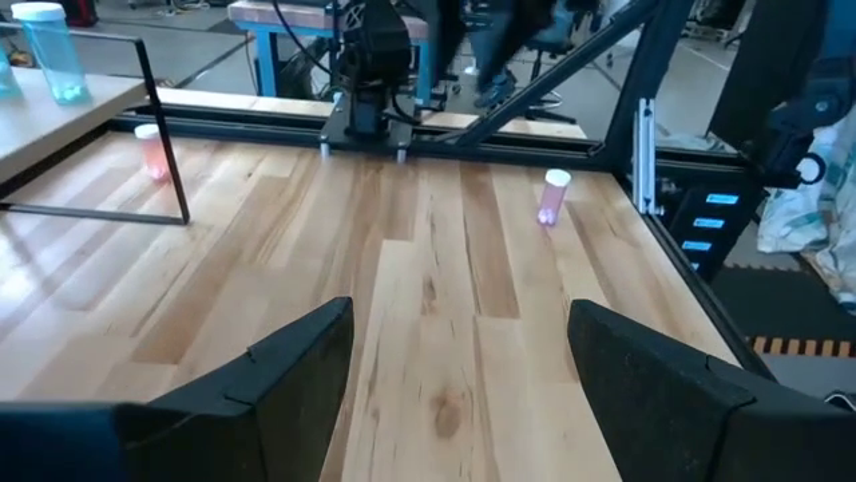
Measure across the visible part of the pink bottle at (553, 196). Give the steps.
Real size ≈ 6.6 cm
Endpoints: (548, 225), (559, 170)
Size in the image = √((559 − 548)² + (225 − 170)²) = 56 px
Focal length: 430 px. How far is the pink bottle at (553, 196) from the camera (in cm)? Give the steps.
Distance = focal length × real size / size in the image = 430 × 6.6 / 56 = 50.7 cm
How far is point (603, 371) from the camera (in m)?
0.090
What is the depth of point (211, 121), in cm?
62.0
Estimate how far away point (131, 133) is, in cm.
60.5
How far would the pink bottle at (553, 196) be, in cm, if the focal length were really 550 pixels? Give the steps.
Distance = focal length × real size / size in the image = 550 × 6.6 / 56 = 64.8 cm
